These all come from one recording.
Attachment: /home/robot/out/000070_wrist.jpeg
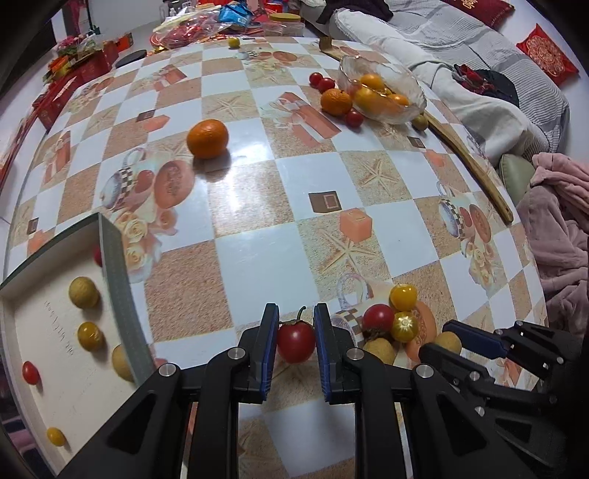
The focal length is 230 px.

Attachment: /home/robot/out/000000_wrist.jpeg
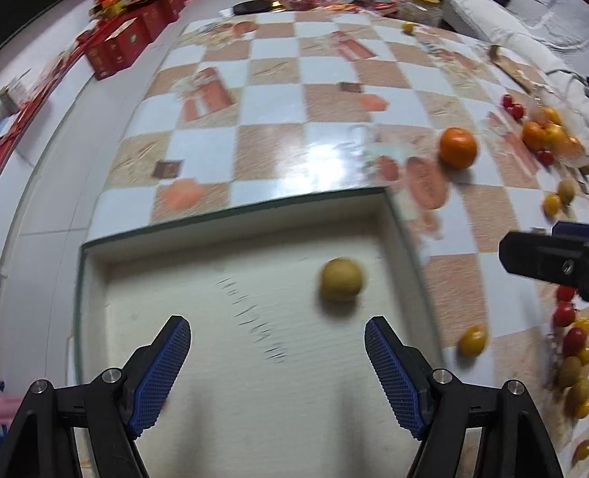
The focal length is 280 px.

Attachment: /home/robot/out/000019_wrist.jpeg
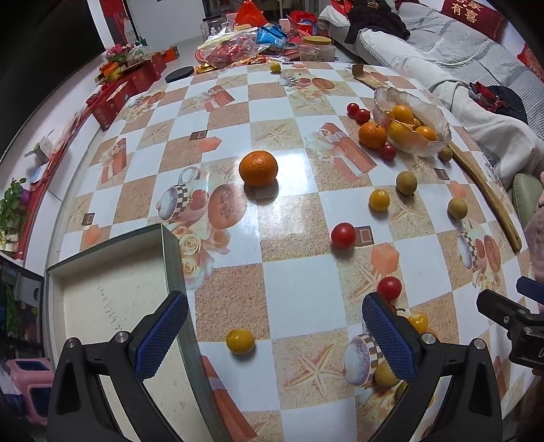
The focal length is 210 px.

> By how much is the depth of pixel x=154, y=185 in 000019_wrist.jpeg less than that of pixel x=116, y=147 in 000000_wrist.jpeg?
786 mm
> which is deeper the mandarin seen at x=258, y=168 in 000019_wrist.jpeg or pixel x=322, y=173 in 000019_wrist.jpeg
pixel x=322, y=173 in 000019_wrist.jpeg
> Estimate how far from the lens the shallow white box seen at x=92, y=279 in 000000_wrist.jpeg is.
roughly 157 mm
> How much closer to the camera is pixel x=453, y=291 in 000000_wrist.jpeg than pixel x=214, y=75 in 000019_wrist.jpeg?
186 mm
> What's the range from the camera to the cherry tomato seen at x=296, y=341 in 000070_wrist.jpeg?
roughly 110 mm
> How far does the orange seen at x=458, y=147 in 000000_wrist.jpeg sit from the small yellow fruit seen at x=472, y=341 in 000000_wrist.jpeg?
roughly 151 mm
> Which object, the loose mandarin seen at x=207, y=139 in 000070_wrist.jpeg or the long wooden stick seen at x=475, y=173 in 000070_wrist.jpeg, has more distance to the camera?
the long wooden stick
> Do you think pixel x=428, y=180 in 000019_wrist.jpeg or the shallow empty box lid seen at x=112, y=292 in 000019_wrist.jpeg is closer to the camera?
the shallow empty box lid seen at x=112, y=292 in 000019_wrist.jpeg
